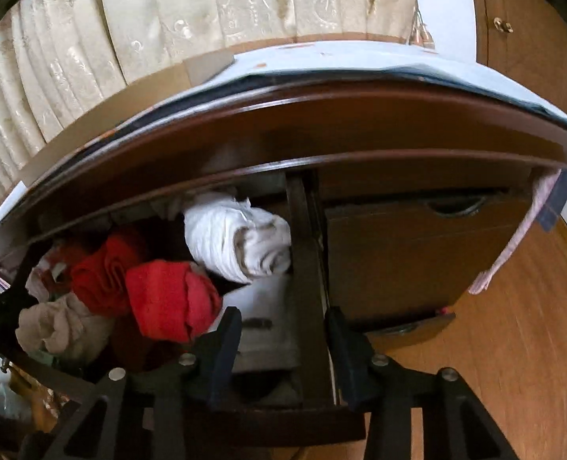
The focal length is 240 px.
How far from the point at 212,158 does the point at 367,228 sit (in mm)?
158

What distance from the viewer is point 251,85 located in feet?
0.411

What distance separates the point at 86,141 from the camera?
187 mm

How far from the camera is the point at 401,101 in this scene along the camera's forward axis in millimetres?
118

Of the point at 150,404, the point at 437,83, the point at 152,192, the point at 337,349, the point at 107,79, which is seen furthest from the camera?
the point at 107,79

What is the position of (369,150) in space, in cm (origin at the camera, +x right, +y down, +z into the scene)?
(5.7, -5.5, 15.2)

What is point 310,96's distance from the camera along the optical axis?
12.0 cm

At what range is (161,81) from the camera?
0.165 metres

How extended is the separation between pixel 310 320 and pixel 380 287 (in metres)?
0.255

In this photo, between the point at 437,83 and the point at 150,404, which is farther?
the point at 437,83

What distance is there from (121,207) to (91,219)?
0.155ft

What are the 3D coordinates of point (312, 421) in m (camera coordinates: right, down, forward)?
(0.012, 0.078, 0.077)

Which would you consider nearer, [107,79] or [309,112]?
[309,112]

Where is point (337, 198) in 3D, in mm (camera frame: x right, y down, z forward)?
(48, -28, 216)

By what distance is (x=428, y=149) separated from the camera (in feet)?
0.491

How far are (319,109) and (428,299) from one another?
0.410 metres

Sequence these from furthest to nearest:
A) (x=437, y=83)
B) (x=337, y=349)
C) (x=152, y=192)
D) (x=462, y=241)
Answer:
(x=462, y=241)
(x=152, y=192)
(x=437, y=83)
(x=337, y=349)

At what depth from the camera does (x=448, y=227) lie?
0.233 meters

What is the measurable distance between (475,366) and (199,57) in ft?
3.294

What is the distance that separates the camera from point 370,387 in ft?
0.205

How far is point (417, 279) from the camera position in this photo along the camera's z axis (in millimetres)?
322

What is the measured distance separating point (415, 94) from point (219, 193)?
7.34 inches

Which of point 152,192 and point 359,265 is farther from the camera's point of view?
point 359,265
